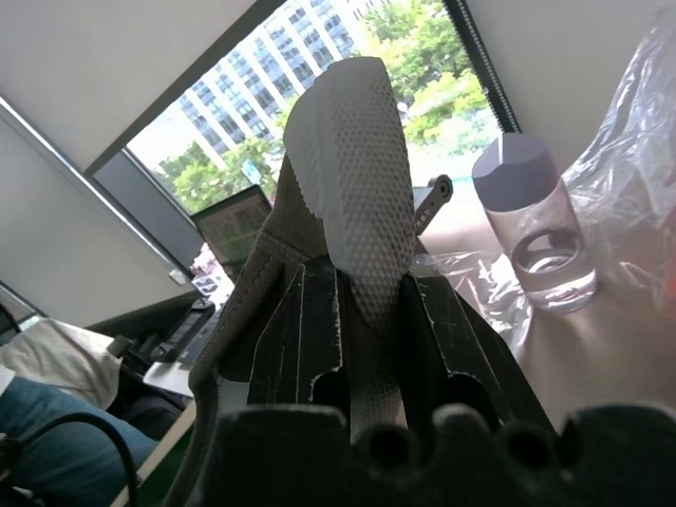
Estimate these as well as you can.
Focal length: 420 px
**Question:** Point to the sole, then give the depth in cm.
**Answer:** column 353, row 180, 8.6 cm

